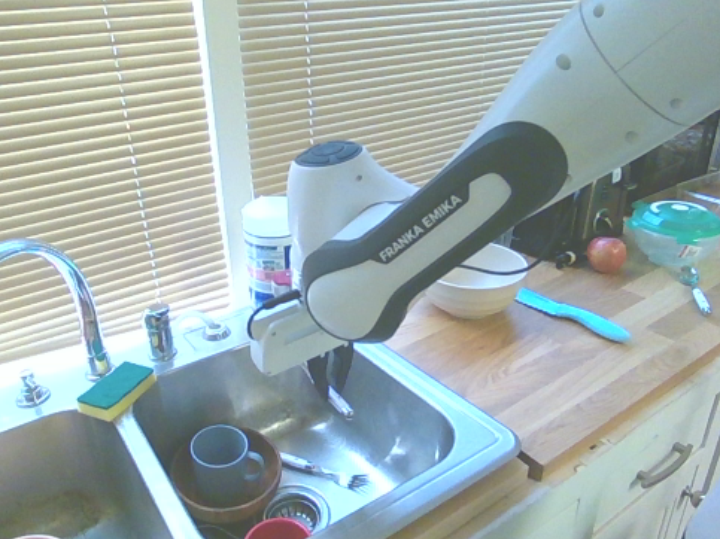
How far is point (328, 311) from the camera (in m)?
0.51
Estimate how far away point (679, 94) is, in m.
0.36
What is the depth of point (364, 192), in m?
0.57
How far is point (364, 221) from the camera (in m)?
0.54
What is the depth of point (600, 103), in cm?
38.3
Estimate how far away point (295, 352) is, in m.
0.68
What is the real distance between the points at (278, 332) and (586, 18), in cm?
41.8
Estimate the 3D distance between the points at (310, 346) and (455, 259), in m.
0.28
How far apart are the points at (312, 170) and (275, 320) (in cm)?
17.8
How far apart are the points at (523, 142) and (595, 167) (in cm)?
5.9
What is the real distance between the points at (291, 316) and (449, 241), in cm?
25.5
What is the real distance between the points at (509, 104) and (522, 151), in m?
0.04
